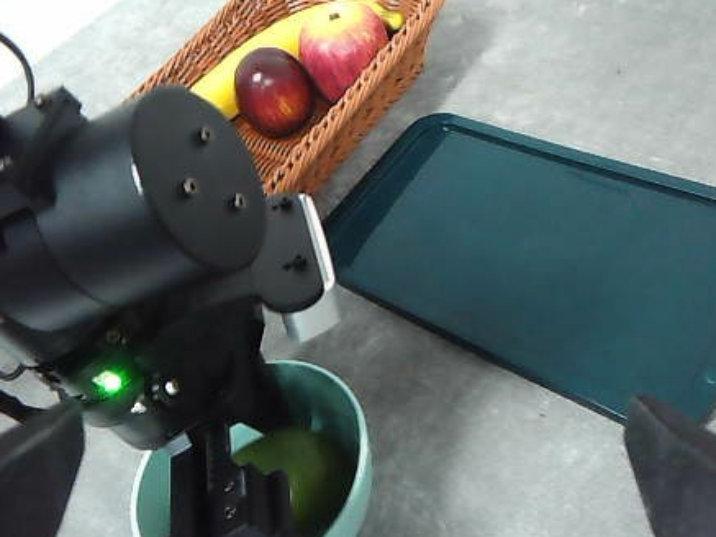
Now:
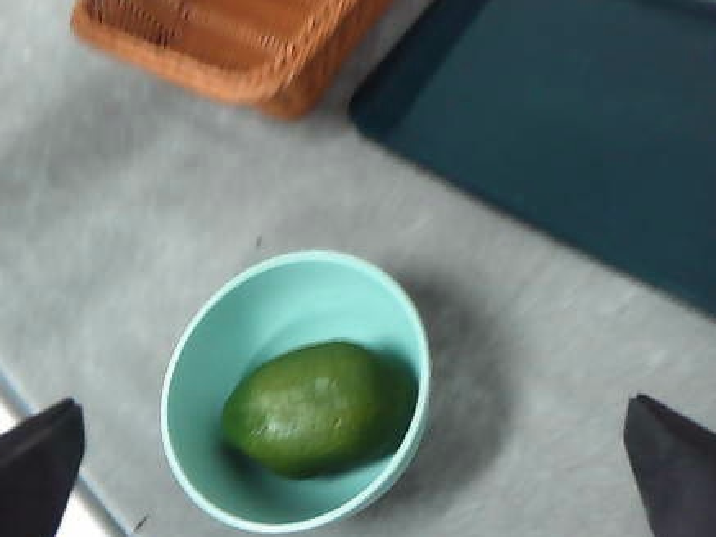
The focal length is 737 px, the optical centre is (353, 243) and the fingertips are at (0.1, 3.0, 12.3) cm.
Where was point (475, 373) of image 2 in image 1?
[418, 476]
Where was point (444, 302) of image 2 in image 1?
[391, 412]
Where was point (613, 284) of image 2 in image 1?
[533, 393]
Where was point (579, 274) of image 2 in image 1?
[504, 386]
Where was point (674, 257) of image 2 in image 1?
[582, 369]
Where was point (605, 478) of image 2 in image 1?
out of view
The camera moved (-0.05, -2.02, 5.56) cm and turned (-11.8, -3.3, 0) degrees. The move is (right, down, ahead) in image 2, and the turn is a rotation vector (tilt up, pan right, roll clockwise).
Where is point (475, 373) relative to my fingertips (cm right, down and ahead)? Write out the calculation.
Match in image 1: (418, 476)
Lens distortion: small
Without the rotation = (418, 476) rotated by (11.8, 3.3, 0) degrees = (458, 318)
Shift in y = 318 − 373 = -55 px
Pixels from centre = 318 − 243 = 75 px
Depth = (focal length × move down − pixels from centre × move ahead) / shift = (737 × (-2.02) − 75 × 5.56) / (-55) = (-1488.74 − 417) / (-55) = -1905.74 / (-55) = 34.6 cm
Right of the camera = (x − centre x) × depth / focal length = (475 − 353) × 34.6 / 737 = 5.7 cm
Down from the camera = (y − centre y) × depth / focal length = (373 − 243) × 34.6 / 737 = 6.1 cm
From the fingertips = (right, down, depth) − fingertips = (5.7, 6.1, 34.6) − (0.1, 3.0, 12.3) = (5.6, 3.1, 22.3) cm
Would closing now pinch that exact spot? no
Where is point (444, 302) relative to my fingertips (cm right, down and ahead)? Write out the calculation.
Match in image 1: (391, 412)
Lens distortion: small
Without the rotation = (391, 412) rotated by (11.8, 3.3, 0) degrees = (432, 258)
Shift in y = 258 − 302 = -44 px
Pixels from centre = 258 − 243 = 15 px
Depth = (focal length × move down − pixels from centre × move ahead) / shift = (737 × (-2.02) − 15 × 5.56) / (-44) = (-1488.74 − 83.4) / (-44) = -1572.14 / (-44) = 35.7 cm
Right of the camera = (x − centre x) × depth / focal length = (444 − 353) × 35.7 / 737 = 4.4 cm
Down from the camera = (y − centre y) × depth / focal length = (302 − 243) × 35.7 / 737 = 2.9 cm
From the fingertips = (right, down, depth) − fingertips = (4.4, 2.9, 35.7) − (0.1, 3.0, 12.3) = (4.3, -0.1, 23.4) cm
Would closing now pinch that exact spot? no
